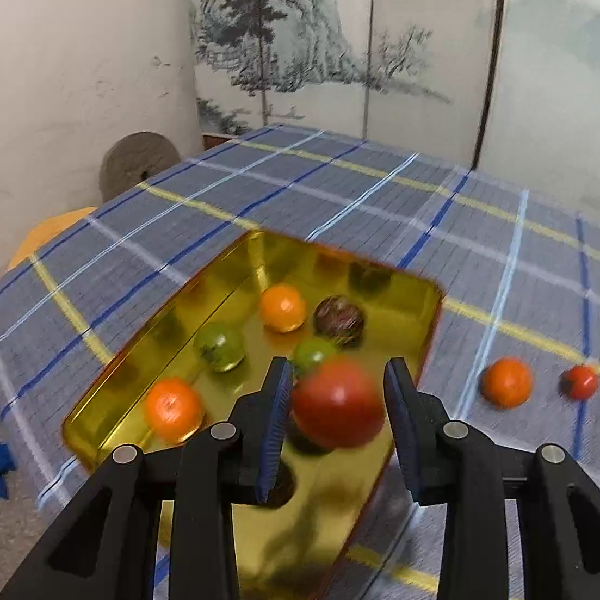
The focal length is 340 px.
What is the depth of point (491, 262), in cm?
34.8
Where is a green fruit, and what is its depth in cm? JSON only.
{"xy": [218, 342], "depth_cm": 22.1}
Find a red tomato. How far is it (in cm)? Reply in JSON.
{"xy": [336, 403], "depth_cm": 11.1}
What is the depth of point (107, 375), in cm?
17.6
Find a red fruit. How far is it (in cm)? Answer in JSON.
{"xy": [581, 381], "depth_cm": 20.5}
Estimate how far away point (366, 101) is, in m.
1.084
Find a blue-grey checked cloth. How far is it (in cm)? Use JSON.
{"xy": [545, 290], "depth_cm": 31.6}
